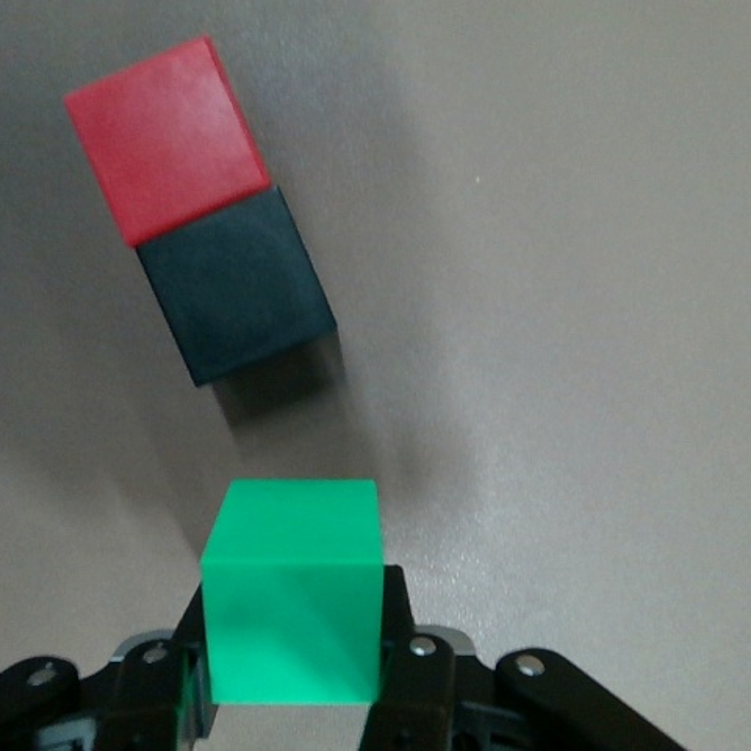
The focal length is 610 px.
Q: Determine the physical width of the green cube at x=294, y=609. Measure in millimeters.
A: ~33 millimeters
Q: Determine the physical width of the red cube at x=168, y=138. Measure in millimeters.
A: ~32 millimeters
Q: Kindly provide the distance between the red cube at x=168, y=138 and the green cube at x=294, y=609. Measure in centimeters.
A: ~9.4 centimeters
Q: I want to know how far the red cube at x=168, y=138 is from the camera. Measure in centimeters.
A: ~11.9 centimeters
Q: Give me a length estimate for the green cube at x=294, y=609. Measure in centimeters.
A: ~4.7 centimeters
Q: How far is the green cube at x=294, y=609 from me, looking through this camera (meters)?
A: ~0.112 meters
